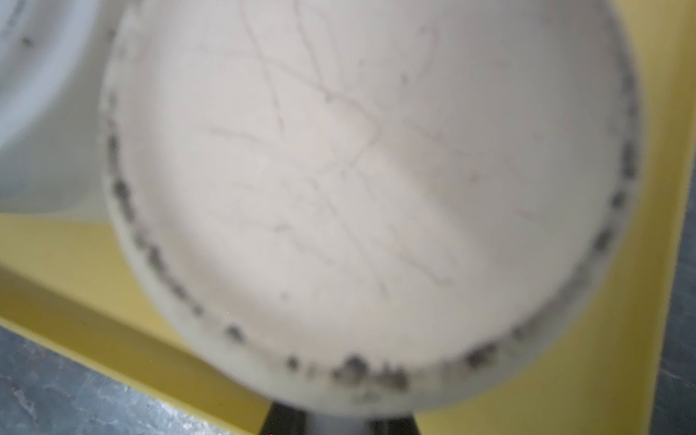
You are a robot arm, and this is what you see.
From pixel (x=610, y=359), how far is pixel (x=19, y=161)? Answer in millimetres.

193 mm

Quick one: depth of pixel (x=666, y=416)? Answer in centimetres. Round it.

13 cm

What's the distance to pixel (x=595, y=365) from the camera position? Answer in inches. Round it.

5 in

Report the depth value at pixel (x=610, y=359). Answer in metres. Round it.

0.13 m

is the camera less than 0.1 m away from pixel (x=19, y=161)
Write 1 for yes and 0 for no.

1

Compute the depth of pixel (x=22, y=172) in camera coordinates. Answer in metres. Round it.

0.06 m

